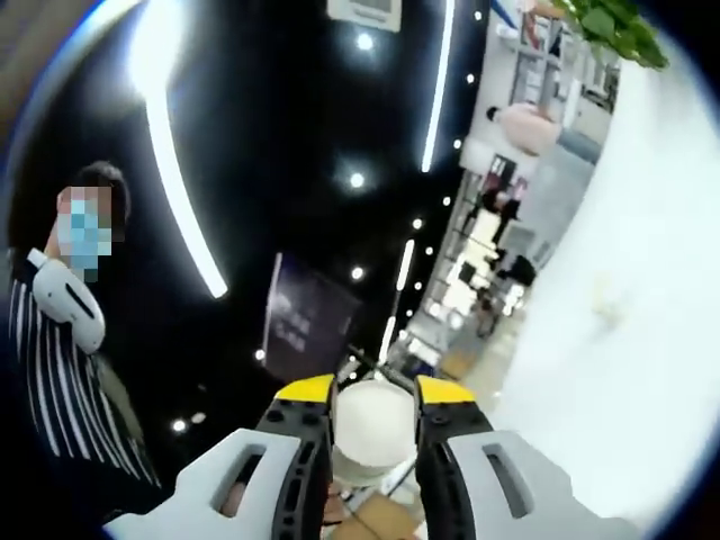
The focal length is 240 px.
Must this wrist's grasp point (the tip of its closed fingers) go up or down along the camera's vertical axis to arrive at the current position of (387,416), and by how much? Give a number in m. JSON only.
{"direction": "down", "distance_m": 0.024}

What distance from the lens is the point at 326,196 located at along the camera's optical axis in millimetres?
2776

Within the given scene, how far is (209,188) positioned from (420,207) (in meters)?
3.696

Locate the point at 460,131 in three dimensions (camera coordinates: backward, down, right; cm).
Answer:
(-409.1, -297.3, 184.1)

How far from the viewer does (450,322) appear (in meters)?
5.159

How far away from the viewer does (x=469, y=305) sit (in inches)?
196.39

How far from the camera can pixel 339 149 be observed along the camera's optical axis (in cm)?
252.0

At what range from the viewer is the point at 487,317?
464.6 centimetres

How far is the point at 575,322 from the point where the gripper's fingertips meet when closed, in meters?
0.569

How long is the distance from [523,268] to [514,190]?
1.698m

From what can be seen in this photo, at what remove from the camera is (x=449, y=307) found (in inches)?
209.14

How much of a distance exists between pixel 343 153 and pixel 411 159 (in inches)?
55.16

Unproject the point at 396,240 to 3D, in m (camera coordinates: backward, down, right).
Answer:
(-4.402, -0.623, 0.452)

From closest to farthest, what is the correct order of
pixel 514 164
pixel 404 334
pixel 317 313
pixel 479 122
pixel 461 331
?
pixel 317 313 → pixel 514 164 → pixel 479 122 → pixel 461 331 → pixel 404 334

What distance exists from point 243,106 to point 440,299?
5.357 metres

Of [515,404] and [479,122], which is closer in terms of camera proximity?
[515,404]

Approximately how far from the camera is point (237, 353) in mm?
2718

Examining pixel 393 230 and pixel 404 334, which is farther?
pixel 404 334

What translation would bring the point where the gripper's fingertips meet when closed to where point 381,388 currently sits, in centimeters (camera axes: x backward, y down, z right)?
(-0.2, 1.3, -0.6)

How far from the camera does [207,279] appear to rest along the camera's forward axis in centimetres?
149.2

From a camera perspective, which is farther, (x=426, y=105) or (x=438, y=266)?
(x=438, y=266)

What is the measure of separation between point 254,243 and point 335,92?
1894mm

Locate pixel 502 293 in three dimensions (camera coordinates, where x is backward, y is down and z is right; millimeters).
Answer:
(-4546, 413, 2766)

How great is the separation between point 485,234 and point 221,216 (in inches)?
199.87

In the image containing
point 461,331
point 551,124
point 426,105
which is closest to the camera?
point 551,124

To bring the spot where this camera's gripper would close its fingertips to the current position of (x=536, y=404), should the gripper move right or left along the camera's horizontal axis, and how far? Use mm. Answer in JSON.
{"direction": "right", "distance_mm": 358}

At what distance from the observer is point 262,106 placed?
1.617m
